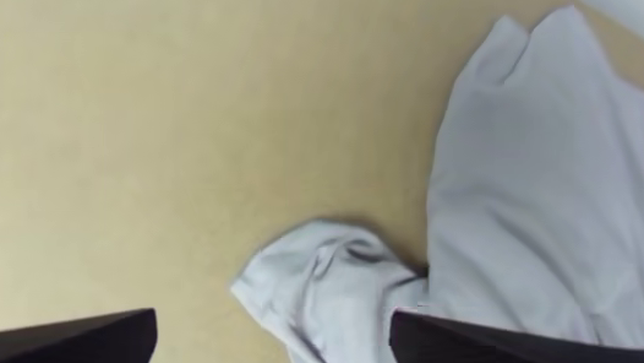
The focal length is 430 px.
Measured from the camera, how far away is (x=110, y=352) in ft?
0.244

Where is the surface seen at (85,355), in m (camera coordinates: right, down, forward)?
(-0.043, 0.031, 0.064)

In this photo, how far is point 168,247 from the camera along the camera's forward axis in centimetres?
22.6

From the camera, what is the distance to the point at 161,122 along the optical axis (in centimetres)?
24.8

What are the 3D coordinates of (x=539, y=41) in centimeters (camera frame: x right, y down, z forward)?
(21.2, -13.7, 35.5)

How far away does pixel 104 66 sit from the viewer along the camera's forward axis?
0.821 ft

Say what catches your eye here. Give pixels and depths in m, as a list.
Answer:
- shirt [556,194]: 0.302 m

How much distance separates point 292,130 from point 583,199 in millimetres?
250

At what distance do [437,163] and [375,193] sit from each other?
0.171 feet

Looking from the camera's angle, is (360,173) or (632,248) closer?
(360,173)

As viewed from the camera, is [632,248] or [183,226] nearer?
[183,226]

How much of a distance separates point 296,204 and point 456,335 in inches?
7.05

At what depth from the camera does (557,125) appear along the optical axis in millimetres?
327

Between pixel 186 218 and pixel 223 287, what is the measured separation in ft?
0.147

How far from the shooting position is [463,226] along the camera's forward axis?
0.272 metres

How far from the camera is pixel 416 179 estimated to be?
276mm

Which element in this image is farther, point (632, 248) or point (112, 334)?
point (632, 248)

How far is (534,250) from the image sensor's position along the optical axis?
28.1 centimetres
